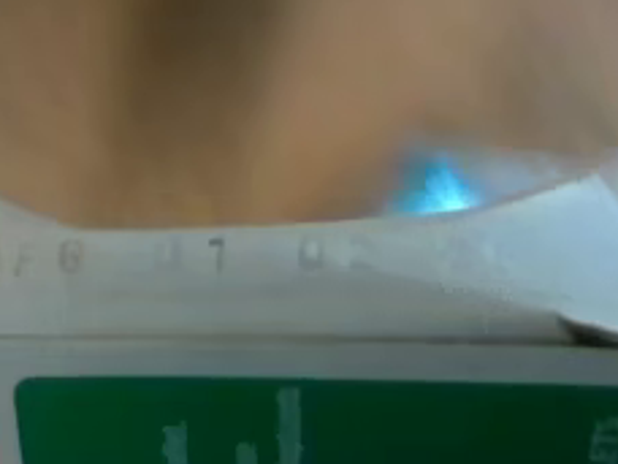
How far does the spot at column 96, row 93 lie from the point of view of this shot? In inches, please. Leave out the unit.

10.8

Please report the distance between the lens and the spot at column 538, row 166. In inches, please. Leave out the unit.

17.9

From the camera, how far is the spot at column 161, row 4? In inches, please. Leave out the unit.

11.1

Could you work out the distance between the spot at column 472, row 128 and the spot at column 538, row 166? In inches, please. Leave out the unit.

2.5

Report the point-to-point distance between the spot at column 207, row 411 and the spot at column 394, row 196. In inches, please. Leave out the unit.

13.3

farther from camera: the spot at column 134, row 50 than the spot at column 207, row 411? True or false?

true

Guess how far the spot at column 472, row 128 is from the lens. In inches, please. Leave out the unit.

16.1

